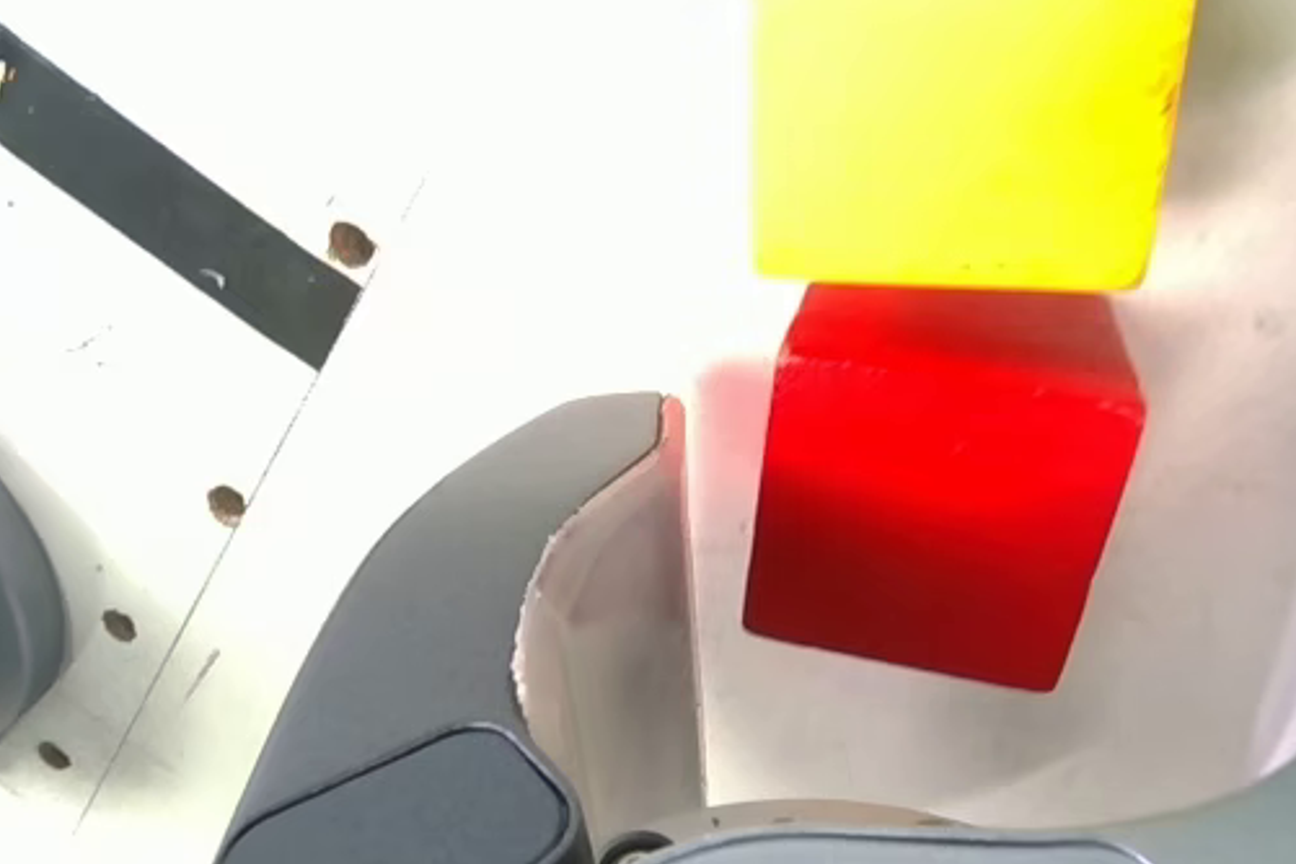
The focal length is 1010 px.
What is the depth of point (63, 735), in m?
0.25
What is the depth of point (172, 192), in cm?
16.8
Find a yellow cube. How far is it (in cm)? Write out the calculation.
Pixel: (971, 37)
Endpoints: (756, 82), (1178, 82)
Size in the image = 1178 - 756 = 422 px
Physical size ≈ 3.9 cm
Distance from the camera = focal length * physical size / size in the image = 1010 * 3.9 / 422 = 9.3 cm
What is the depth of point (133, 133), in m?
0.16
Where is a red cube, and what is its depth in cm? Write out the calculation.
Pixel: (953, 433)
Endpoints: (767, 443), (1119, 502)
Size in the image = sqrt((1119 - 767)^2 + (502 - 443)^2) = 357 px
Physical size ≈ 3.9 cm
Distance from the camera = focal length * physical size / size in the image = 1010 * 3.9 / 357 = 11.0 cm
